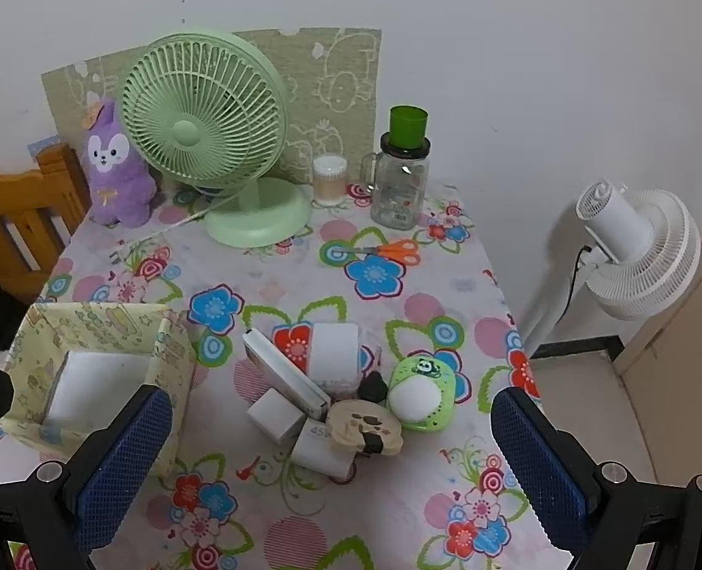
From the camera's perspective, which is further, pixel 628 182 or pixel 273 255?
pixel 628 182

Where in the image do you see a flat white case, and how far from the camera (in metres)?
(284, 374), 0.376 metres

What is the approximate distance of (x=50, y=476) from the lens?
5.9 centimetres

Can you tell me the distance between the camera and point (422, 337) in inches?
18.23

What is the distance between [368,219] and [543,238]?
48.4 centimetres

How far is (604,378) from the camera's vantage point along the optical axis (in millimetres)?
1233

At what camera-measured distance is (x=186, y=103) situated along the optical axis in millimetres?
349

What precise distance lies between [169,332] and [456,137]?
569 mm

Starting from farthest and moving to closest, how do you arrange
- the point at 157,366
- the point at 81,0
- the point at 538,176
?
the point at 538,176
the point at 81,0
the point at 157,366

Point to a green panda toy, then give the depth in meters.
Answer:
[421,392], 0.383 meters

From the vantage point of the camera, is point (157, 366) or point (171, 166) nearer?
point (157, 366)

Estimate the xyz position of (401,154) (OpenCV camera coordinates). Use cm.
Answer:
(7.1, -17.9, 50.6)

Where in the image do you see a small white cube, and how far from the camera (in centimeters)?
[277,414], 36.3 centimeters

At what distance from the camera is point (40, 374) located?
33.5cm

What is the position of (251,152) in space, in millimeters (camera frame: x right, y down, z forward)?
(-112, -152, 413)

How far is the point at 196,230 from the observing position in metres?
0.586

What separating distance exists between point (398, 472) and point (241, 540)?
0.547 feet

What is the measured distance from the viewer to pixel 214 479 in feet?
1.087

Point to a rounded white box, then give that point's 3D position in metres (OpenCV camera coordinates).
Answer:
(333, 352), at (-0.018, 0.073, 0.412)

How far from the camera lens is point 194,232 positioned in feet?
1.913

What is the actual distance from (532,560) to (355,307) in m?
0.369
